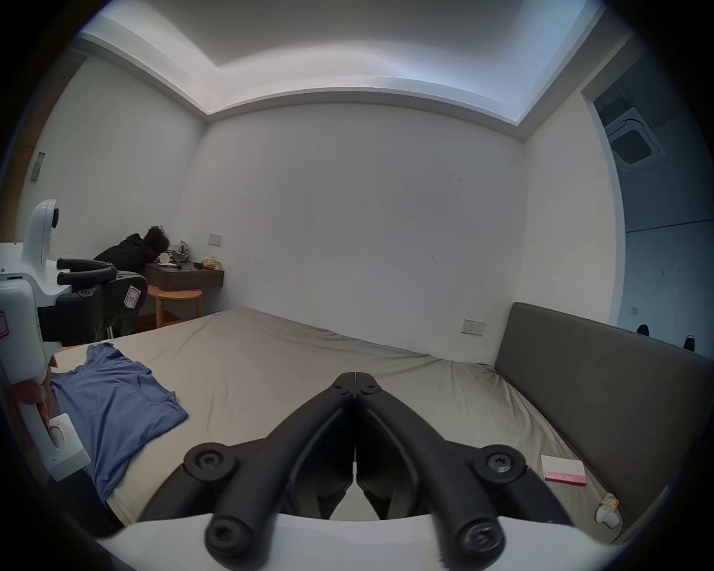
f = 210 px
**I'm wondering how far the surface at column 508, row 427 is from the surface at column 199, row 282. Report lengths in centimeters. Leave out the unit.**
208

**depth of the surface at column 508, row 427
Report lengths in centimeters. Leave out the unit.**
59

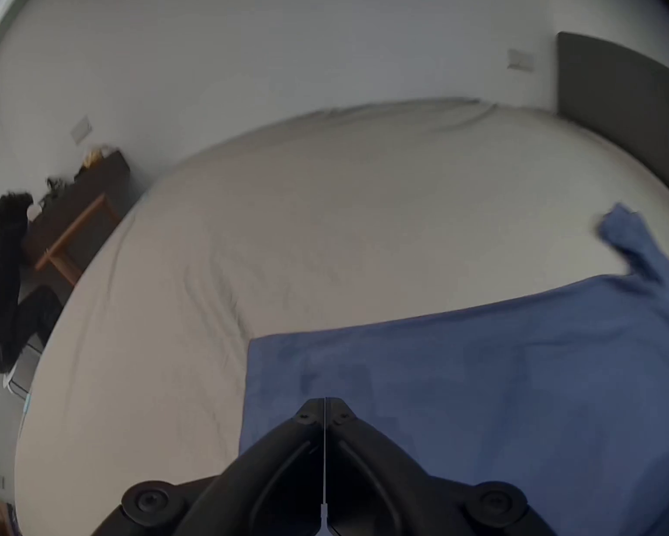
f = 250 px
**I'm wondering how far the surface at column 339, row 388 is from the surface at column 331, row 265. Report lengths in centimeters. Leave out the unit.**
13

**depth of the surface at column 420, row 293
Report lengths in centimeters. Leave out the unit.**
22

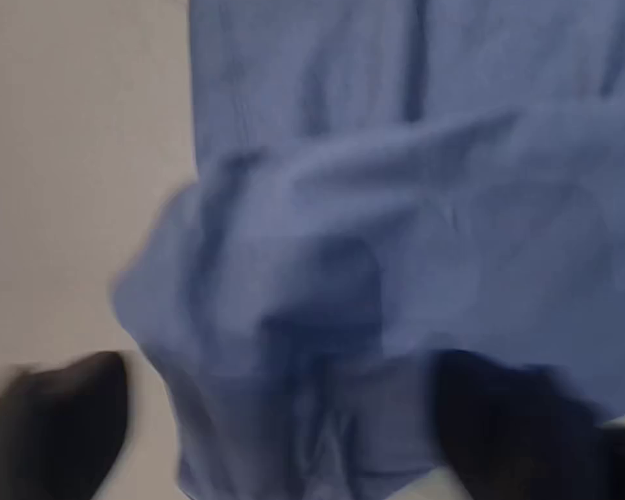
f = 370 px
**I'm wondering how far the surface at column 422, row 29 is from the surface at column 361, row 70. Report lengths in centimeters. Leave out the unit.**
4

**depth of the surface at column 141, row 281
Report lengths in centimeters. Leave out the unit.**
15

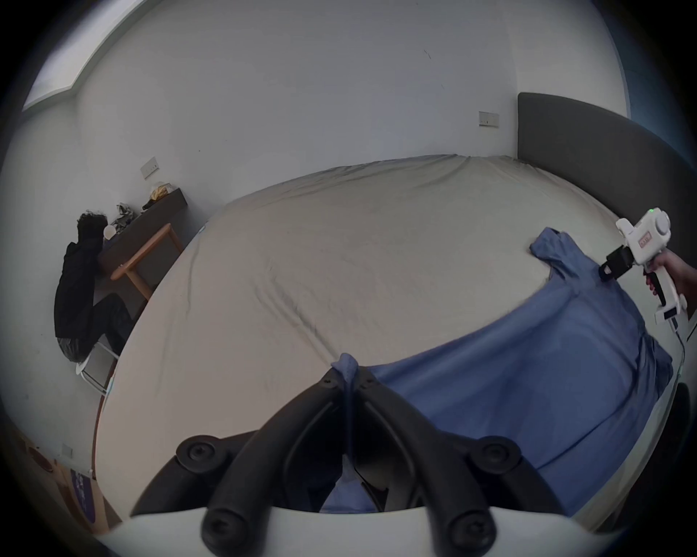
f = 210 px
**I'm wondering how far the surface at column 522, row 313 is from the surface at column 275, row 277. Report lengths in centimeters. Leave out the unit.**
47

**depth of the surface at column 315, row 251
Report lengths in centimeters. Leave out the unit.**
47

